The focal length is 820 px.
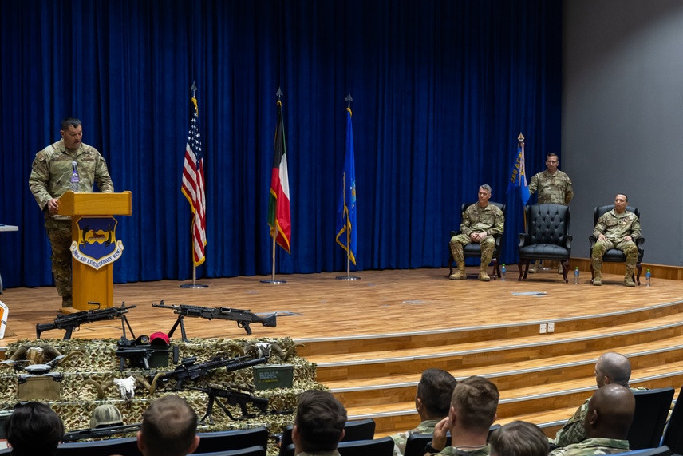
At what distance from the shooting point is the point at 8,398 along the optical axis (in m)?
4.78

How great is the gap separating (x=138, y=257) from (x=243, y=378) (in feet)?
15.5

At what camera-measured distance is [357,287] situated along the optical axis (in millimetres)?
9457

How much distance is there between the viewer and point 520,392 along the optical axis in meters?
6.08

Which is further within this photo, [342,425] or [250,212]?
[250,212]

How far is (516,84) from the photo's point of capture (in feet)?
41.8

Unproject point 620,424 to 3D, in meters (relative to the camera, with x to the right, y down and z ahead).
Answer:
(0.98, 0.69, 2.89)

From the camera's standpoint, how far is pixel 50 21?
8.85m

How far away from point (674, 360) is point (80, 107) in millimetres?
6659

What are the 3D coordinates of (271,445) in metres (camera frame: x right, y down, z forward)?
(-0.39, 1.22, 4.59)

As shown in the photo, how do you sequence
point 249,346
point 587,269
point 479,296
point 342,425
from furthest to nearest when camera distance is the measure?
point 587,269, point 479,296, point 249,346, point 342,425

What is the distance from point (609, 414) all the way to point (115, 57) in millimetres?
7730

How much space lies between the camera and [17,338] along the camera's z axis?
5688 millimetres

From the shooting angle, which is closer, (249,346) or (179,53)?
(249,346)

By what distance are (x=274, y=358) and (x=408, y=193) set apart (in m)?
6.66

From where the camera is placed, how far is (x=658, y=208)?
11.6 m

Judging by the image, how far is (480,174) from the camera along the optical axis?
12468 millimetres

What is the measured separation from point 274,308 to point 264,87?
3883 mm

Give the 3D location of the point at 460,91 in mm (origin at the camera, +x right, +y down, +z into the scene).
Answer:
(1794, -2053, 12270)

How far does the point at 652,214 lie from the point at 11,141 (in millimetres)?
8556

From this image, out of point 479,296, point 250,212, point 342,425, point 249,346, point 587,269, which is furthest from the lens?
point 587,269

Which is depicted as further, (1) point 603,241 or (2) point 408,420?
(1) point 603,241

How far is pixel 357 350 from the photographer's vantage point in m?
6.11
